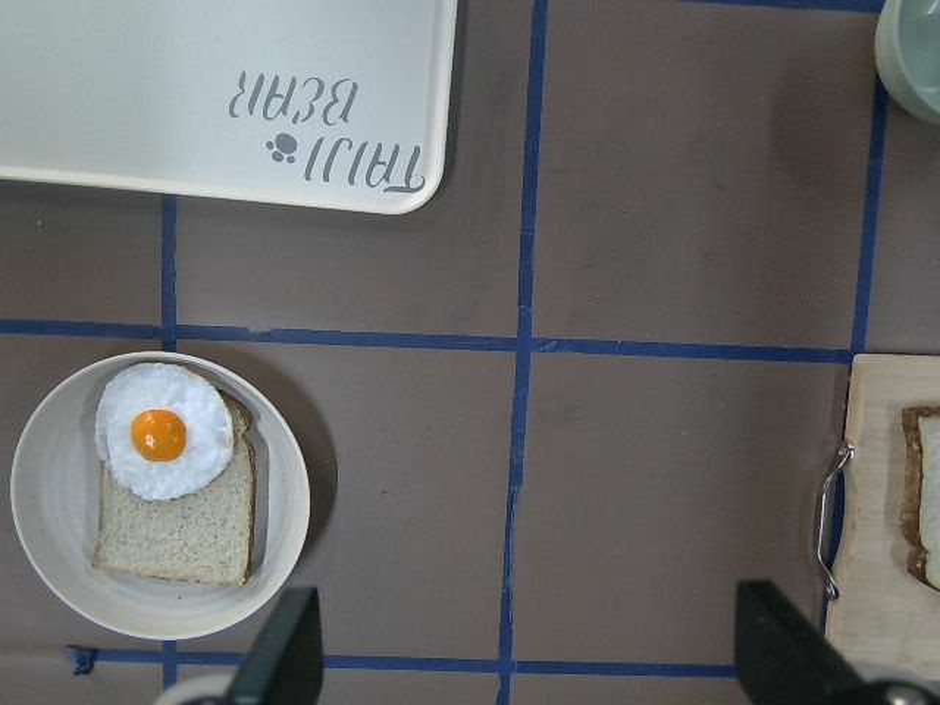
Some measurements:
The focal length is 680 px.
- Is the plate near (50, 498) located on the left relative to the gripper in this image?
A. No
B. Yes
- B. Yes
- Estimate how much forward motion is left before the fingertips draw even with the plate near (50, 498).
A. 60 centimeters
B. 30 centimeters
C. 123 centimeters
- B. 30 centimeters
